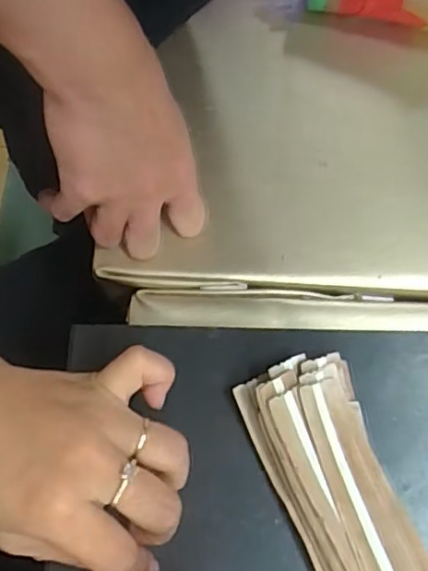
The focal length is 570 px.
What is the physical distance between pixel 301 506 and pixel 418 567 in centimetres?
5.9

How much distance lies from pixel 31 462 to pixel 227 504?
10.9 centimetres

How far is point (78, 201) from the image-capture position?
0.317 metres

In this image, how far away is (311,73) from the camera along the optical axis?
0.414 m

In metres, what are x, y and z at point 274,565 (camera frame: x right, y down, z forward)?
(0.029, 0.134, 0.289)

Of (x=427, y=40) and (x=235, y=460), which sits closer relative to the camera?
(x=235, y=460)

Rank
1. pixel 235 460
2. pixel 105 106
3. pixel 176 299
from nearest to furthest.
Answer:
pixel 105 106 → pixel 235 460 → pixel 176 299

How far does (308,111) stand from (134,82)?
16.3 centimetres

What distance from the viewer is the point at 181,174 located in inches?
12.91

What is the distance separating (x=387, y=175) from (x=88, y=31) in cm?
22.9

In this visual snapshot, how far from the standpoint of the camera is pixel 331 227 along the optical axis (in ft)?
1.227

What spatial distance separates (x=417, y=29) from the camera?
41.8cm

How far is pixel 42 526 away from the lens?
233 millimetres

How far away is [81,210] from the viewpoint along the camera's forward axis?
1.084 feet

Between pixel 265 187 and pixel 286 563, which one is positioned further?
pixel 265 187

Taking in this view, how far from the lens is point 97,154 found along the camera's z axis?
29.5 centimetres

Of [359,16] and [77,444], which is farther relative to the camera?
[359,16]

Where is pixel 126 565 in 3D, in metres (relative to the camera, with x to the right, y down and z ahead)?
(-0.036, 0.115, 0.248)

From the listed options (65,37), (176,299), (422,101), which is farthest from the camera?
(422,101)

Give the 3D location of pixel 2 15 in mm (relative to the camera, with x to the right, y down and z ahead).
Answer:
(-83, -106, 217)

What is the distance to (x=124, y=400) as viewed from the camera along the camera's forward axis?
268 millimetres

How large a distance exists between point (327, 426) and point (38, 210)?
1048mm

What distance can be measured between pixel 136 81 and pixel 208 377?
16.1 centimetres
